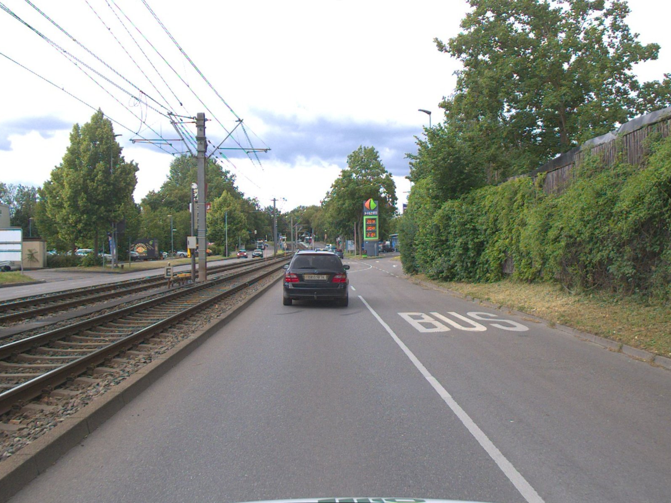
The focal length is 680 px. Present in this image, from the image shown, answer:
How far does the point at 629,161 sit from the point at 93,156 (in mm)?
46942

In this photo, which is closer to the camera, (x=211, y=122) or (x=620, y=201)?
(x=620, y=201)

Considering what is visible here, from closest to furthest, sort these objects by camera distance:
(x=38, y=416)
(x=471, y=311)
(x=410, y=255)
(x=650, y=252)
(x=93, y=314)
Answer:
(x=38, y=416) < (x=650, y=252) < (x=93, y=314) < (x=471, y=311) < (x=410, y=255)

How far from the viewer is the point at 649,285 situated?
1294 cm

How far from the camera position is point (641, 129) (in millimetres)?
13395

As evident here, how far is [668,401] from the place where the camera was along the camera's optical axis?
7053mm

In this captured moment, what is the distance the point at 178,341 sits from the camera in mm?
10367

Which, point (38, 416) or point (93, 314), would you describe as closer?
point (38, 416)

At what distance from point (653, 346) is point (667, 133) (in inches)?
178

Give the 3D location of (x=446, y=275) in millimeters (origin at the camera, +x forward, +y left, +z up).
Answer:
(27486, -4505, -917)

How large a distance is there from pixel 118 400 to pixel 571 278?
1237cm

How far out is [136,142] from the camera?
101ft

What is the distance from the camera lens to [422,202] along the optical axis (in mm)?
32823

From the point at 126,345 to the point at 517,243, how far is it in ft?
47.4

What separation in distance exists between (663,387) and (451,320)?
7.29 metres

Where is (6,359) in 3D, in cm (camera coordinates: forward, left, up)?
(935, 453, -143)

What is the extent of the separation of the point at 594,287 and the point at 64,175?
4677cm

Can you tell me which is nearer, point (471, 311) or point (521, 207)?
point (471, 311)

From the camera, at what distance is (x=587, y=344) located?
1104 cm

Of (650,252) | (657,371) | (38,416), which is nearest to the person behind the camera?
(38,416)

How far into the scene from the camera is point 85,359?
9.47m

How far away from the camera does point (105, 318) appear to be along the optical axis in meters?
13.8

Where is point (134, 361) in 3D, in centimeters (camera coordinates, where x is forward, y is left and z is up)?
(895, 265, -138)
